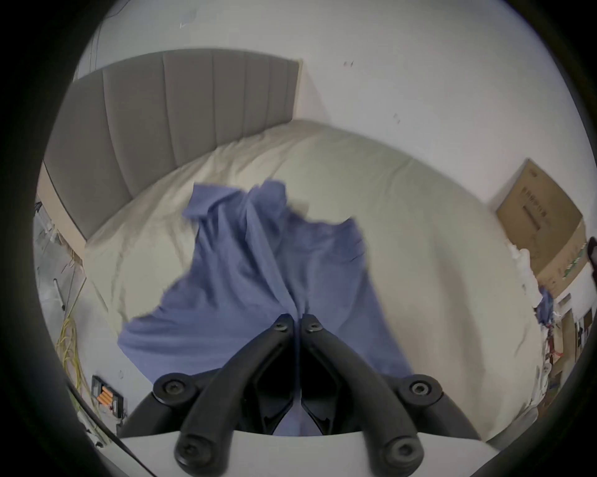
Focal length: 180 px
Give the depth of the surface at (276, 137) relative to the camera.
About 61.9 cm
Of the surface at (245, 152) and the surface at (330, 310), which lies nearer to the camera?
The surface at (330, 310)
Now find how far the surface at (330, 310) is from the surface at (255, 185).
About 29.9 cm
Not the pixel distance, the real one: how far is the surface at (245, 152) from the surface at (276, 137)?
About 19.8 cm
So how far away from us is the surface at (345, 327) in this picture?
About 20.6 cm
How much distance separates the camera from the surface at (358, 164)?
About 54.5 cm
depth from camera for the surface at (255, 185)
About 37.3 cm
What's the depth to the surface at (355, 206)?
About 38.3 cm
